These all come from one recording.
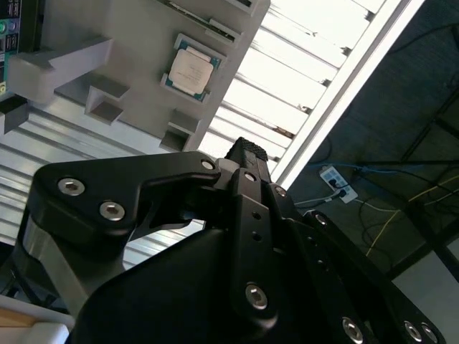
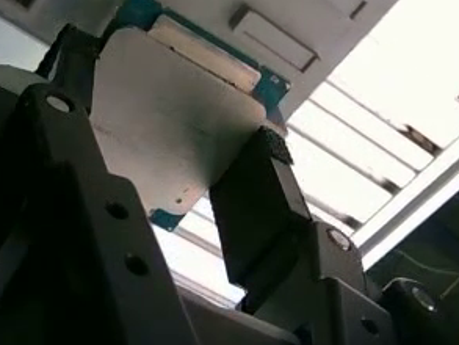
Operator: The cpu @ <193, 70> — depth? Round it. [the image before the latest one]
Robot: roughly 32 centimetres
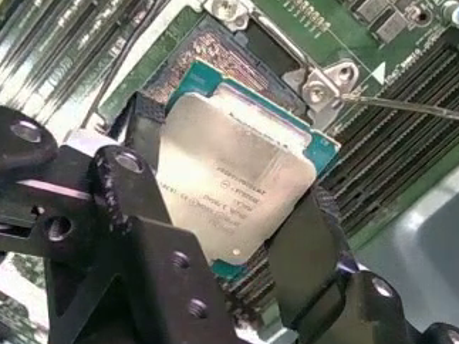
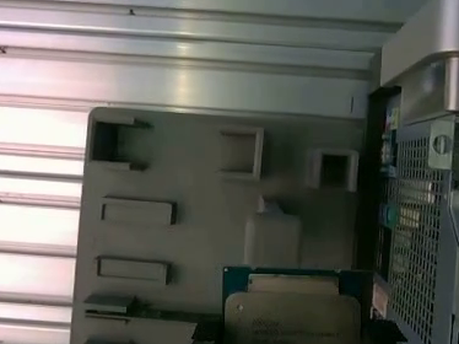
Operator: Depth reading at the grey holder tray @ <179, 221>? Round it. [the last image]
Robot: roughly 39 centimetres
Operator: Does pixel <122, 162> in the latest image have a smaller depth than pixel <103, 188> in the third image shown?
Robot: nope
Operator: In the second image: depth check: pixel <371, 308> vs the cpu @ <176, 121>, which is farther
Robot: the cpu @ <176, 121>
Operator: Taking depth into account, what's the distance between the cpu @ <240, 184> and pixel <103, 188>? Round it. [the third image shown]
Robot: roughly 5 centimetres
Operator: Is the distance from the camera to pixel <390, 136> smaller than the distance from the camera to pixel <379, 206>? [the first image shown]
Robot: yep
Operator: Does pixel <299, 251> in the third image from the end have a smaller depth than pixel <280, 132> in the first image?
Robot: yep
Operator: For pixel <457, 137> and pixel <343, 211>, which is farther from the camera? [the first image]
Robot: pixel <343, 211>
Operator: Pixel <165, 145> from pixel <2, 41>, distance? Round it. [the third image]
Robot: roughly 9 centimetres
